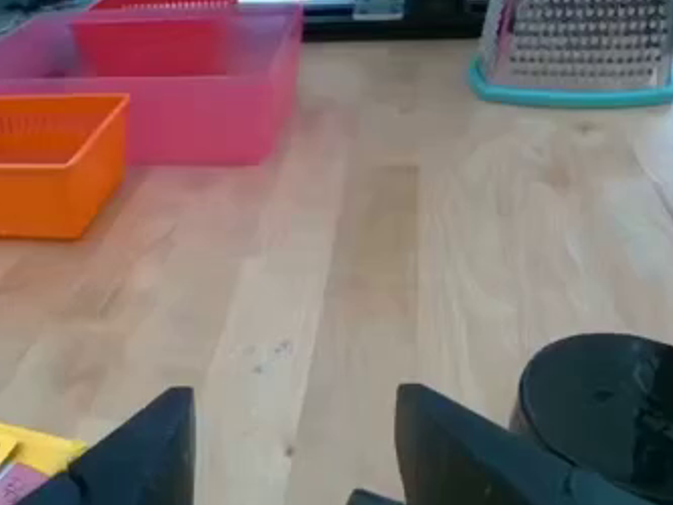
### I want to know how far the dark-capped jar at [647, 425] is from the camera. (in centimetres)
14.9cm

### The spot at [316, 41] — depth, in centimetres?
69.8cm

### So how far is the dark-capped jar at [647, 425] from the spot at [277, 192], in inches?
12.1in

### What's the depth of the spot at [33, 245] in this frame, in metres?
0.379m

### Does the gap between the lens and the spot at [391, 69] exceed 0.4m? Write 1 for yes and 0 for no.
1

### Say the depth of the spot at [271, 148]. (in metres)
0.484m

